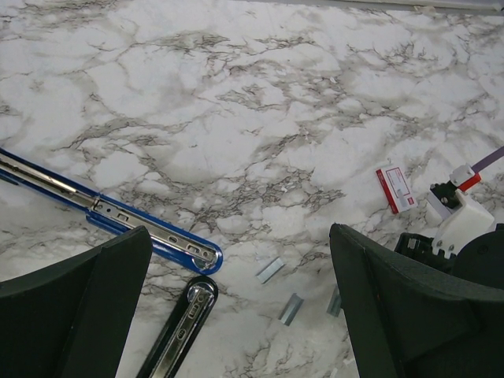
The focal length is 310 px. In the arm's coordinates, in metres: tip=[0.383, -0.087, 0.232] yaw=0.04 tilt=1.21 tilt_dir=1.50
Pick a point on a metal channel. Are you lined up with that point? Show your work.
Metal channel: pixel (163, 235)
Going straight down, the gripper lands at: (194, 268)
Offset right in the picture ≈ -0.035 m
Offset up in the picture ≈ 0.030 m
Picture right, in the arm's axes = (cos(yaw), sin(yaw)) = (cos(0.04), sin(0.04)) = (0.999, 0.040)
Picture up, in the arm's axes = (-sin(yaw), cos(yaw)) = (-0.040, 0.999)
Move = offset right * picture right + offset up * picture up = -0.035 * (0.999, 0.040) + 0.030 * (-0.040, 0.999) = (-0.036, 0.029) m
Goal = tip + move = (0.383, -0.087) + (-0.036, 0.029) = (0.347, -0.058) m
Length of the move = sqrt((-0.036)^2 + 0.029^2) = 0.046 m
Lined up (within 0.02 m)? 0.046 >= 0.02, so no
